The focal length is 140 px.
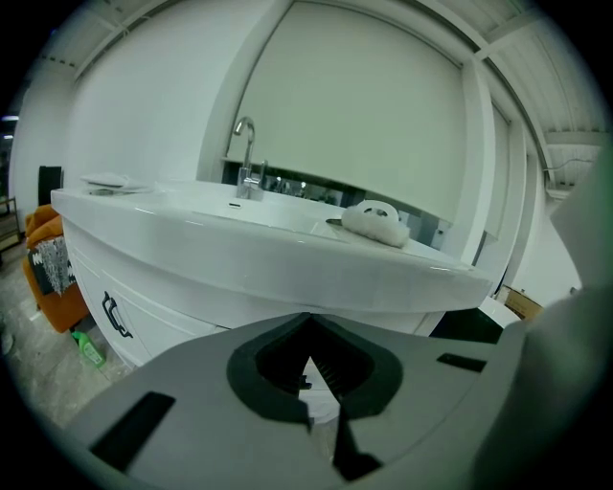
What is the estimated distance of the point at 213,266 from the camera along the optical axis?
0.105m

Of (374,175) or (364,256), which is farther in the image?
(374,175)

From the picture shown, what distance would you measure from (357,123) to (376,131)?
0.114 meters

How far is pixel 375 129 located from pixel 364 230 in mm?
696

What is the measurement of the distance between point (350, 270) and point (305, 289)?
0.038 meters

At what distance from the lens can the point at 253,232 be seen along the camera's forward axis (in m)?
0.100

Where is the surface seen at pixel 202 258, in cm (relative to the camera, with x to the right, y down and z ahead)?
(-8.6, 1.3, 10.3)

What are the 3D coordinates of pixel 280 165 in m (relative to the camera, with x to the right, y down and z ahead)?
(-0.138, -0.392, 0.672)

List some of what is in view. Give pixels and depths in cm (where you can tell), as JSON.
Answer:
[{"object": "green bottle", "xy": [86, 345]}, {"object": "sink", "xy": [239, 215], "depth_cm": 42.3}]

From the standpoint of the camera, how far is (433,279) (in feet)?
0.384

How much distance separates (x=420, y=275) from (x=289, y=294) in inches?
4.73

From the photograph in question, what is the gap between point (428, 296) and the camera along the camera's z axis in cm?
12.3

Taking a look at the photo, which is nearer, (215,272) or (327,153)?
(215,272)

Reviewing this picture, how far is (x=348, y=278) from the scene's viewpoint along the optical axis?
4.35 inches

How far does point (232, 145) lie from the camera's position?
631mm

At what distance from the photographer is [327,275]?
0.109m

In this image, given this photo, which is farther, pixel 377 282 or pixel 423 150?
pixel 423 150

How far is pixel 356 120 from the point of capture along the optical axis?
1.986 ft
